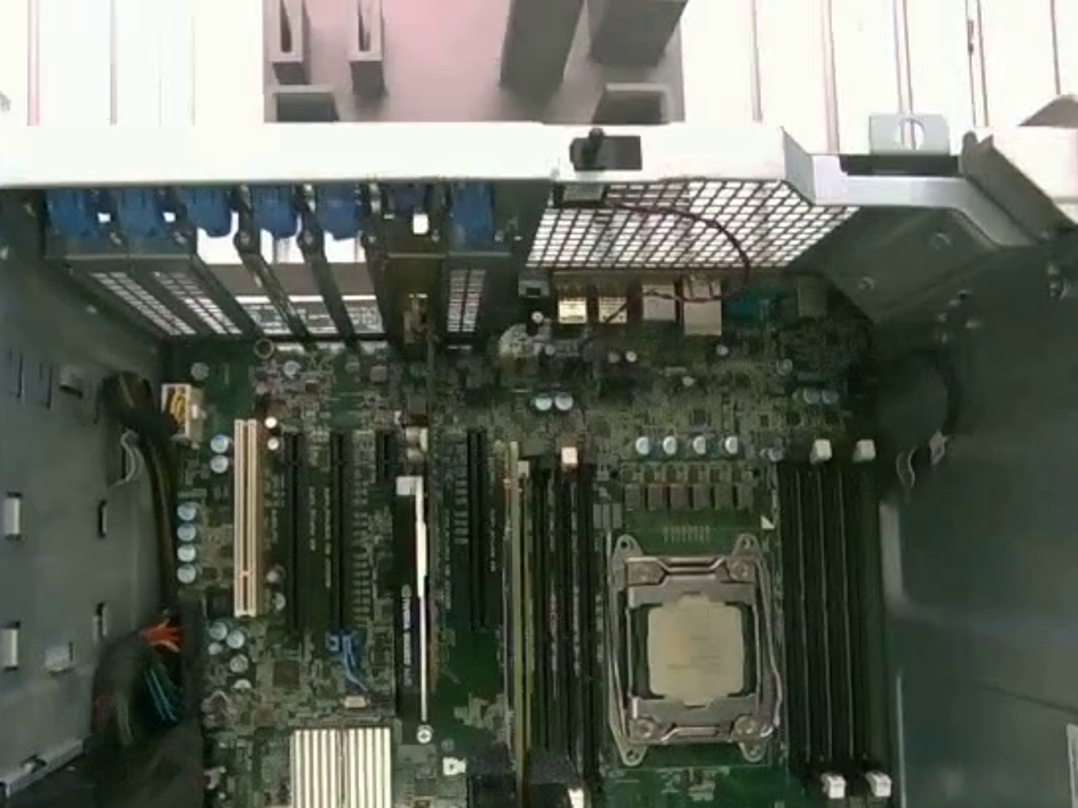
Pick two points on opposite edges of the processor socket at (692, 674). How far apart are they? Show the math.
Physical size ≈ 8.2 cm
Opposite edges: (692, 558), (692, 741)
Apparent size = 741 - 558 = 183 px
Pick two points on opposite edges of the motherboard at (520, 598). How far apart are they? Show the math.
Physical size ≈ 30.7 cm
Opposite edges: (201, 616), (876, 580)
Apparent size = sqrt((876 - 201)^2 + (616 - 580)^2) = 676 px
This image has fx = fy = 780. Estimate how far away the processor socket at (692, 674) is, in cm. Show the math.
Distance = focal length * physical size / apparent size = 780 * 8.2 / 183 = 35.0 cm
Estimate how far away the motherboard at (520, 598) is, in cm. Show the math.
Distance = focal length * physical size / apparent size = 780 * 30.7 / 676 = 35.4 cm
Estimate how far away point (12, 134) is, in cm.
20.6
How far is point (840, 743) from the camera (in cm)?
35.1
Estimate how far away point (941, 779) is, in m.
0.322
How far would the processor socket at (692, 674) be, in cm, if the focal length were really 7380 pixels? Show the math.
Distance = focal length * physical size / apparent size = 7380 * 8.2 / 183 = 330.7 cm
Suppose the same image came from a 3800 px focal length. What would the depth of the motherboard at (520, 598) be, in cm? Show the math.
Distance = focal length * physical size / apparent size = 3800 * 30.7 / 676 = 172.6 cm
